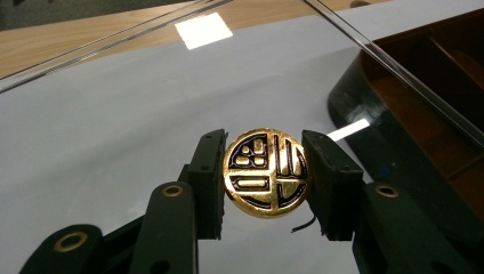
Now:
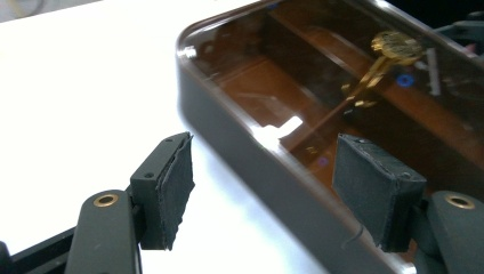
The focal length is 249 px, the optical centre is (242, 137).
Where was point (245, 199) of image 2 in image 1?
hidden
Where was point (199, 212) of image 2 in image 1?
hidden
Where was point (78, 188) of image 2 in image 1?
hidden
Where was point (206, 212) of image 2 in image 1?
hidden
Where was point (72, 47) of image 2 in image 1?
[243, 36]
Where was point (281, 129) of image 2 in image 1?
hidden
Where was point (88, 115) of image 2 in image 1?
[259, 100]
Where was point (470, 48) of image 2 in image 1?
out of view
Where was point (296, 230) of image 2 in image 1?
hidden
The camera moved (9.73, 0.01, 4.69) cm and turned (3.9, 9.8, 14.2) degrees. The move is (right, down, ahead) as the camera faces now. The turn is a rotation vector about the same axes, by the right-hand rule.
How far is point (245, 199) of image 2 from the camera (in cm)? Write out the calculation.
Same point in image 1: hidden, so can't triangulate
Depth by eye ~ 19.2 cm
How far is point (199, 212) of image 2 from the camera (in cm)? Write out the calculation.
Same point in image 1: hidden, so can't triangulate
Depth by eye ~ 18.0 cm
